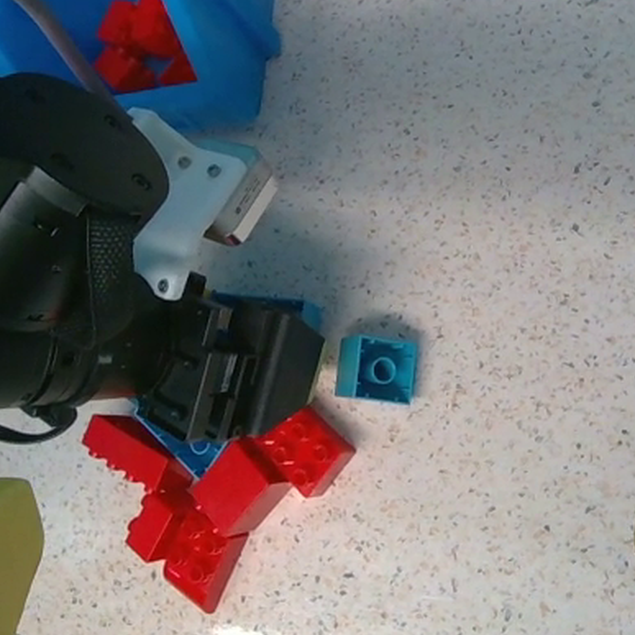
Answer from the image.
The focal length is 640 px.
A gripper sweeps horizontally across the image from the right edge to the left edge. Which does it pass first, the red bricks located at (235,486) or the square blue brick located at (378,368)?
The square blue brick

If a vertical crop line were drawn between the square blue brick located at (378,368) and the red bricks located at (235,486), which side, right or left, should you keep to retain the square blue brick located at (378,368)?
Right

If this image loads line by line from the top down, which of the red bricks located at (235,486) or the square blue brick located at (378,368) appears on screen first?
The square blue brick

